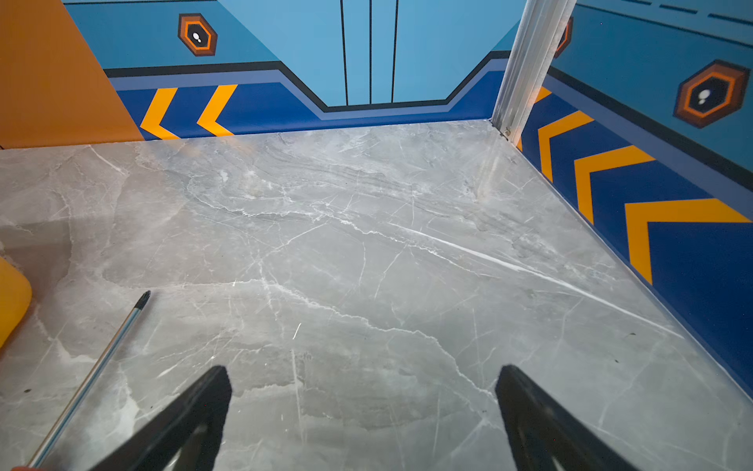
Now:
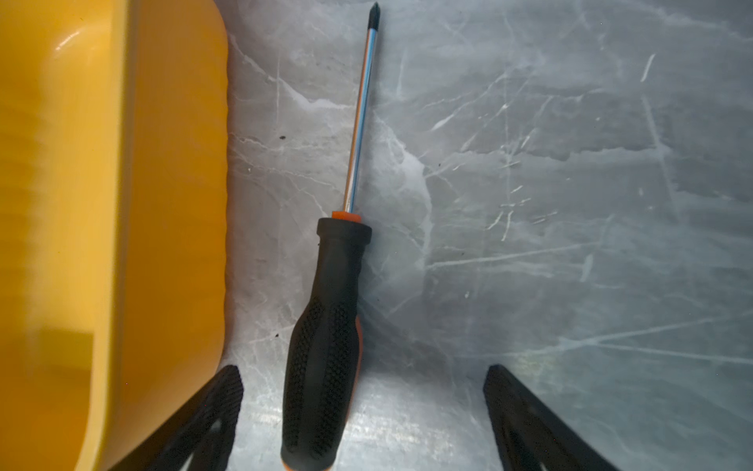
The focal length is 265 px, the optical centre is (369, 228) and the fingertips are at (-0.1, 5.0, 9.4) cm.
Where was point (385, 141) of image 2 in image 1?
[117, 388]
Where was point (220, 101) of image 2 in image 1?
out of view
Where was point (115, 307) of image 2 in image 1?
out of view
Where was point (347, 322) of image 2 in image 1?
out of view
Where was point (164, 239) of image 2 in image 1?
out of view
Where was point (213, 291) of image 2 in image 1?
out of view
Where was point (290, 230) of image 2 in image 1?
out of view
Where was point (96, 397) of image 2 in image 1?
out of view
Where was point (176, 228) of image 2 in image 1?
out of view
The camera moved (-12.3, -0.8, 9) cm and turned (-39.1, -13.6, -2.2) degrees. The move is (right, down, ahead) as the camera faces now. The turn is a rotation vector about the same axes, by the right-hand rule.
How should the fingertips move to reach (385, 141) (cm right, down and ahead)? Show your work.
Match in image 1: (117, 388)
Lens distortion: small
Corrected for the turn = (117, 388) rotated by (39.1, 13.6, 2.2) degrees = (235, 176)
Parallax in x = 235 - 385 = -150 px
Pixels from centre = 235 - 369 = -134 px
Depth = (focal length × move right - pixels from centre × move ahead) / parallax = (265 × (-12.3) - (-134) × 9) / (-150) = (-3259.5 - (-1206)) / (-150) = -2053.5 / (-150) = 13.7 cm
Right of the camera ≈ 0.8 cm
Down from the camera ≈ -4.3 cm
From the fingertips = (right, down, depth) - fingertips = (0.8, -4.3, 13.7) - (-0.1, 5.0, 9.4) = (0.9, -9.3, 4.3) cm
Between the fingers? no
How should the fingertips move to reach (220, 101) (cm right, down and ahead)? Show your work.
Match in image 1: out of view, so can't triangulate
Depth ≈ 14.0 cm
Right of the camera ≈ -7.8 cm
Down from the camera ≈ -6.3 cm
From the fingertips = (right, down, depth) - fingertips = (-7.8, -6.3, 14.0) - (-0.1, 5.0, 9.4) = (-7.7, -11.3, 4.6) cm
Between the fingers? no
